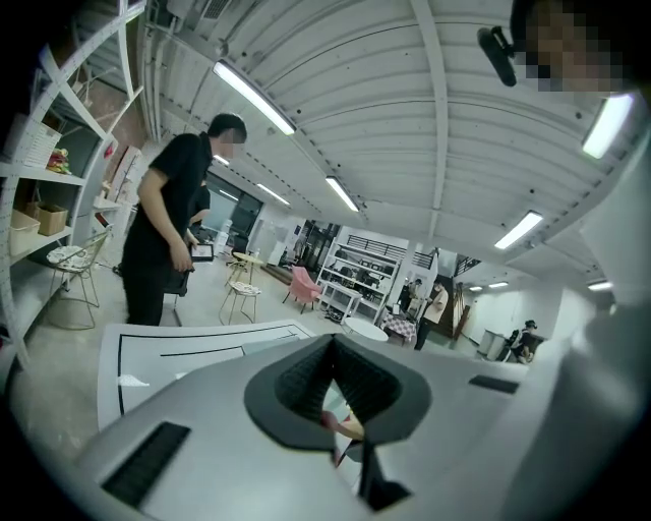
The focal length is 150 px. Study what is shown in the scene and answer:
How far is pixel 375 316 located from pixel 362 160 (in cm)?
325.1

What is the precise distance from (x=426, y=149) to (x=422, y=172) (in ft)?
1.459

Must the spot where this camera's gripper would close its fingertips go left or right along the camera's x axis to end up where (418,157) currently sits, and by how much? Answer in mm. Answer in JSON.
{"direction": "right", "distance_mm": 1178}

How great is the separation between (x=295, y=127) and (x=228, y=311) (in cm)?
267.8

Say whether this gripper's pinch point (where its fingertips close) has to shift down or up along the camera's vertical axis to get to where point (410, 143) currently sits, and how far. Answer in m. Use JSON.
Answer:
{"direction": "up", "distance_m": 1.493}

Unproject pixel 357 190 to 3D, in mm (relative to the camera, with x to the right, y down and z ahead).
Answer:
(630, -1506, 3141)

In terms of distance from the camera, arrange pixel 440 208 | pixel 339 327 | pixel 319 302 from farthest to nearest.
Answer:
1. pixel 319 302
2. pixel 339 327
3. pixel 440 208

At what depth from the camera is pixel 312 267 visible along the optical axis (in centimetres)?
546.5

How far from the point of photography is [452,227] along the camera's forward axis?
9.002 feet

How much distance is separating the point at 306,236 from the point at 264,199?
190.2 cm

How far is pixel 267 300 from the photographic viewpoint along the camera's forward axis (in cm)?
298.8

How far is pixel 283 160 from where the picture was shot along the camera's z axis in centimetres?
293.5

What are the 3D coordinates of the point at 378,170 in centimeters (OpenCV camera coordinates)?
(82.7, -147.5, 225.4)

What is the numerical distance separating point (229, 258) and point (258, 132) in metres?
3.964

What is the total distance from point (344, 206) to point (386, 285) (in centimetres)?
241.5

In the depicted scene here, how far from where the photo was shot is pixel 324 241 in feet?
17.843

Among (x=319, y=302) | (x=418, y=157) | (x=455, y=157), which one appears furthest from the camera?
(x=319, y=302)

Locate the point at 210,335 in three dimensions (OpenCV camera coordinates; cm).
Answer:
(-39.9, 25.4, 41.4)

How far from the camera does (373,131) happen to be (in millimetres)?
1565

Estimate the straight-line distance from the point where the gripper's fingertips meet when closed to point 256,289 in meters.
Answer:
2.099

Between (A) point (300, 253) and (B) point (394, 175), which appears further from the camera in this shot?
(A) point (300, 253)

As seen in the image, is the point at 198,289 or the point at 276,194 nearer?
the point at 198,289

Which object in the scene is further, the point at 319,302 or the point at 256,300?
the point at 319,302

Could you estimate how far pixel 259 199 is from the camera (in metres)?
4.762

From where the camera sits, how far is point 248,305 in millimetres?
2427

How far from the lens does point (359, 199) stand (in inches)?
138.35

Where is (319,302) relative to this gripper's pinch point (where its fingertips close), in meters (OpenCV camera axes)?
(-0.217, 0.996, 3.598)
